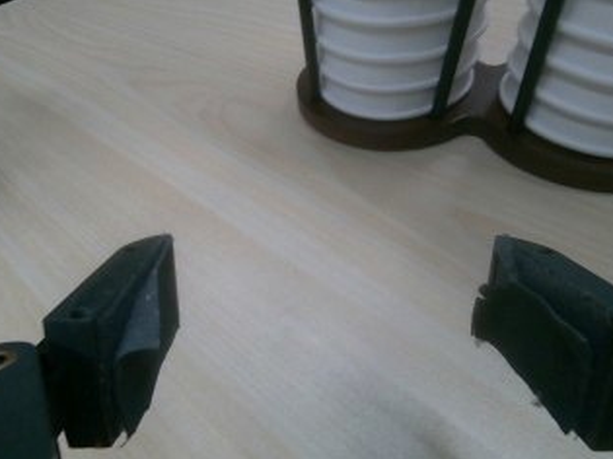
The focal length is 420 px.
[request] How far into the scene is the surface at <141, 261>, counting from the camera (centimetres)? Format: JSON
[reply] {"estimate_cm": 8.0}
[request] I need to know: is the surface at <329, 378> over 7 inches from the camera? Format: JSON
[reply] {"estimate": false}
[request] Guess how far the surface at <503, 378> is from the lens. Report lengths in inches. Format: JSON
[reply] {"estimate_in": 5.5}
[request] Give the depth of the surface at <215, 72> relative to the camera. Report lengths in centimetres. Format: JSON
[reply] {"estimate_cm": 29.8}
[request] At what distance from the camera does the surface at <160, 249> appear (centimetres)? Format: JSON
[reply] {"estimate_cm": 8.5}
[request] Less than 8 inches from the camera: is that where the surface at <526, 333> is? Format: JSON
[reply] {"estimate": true}
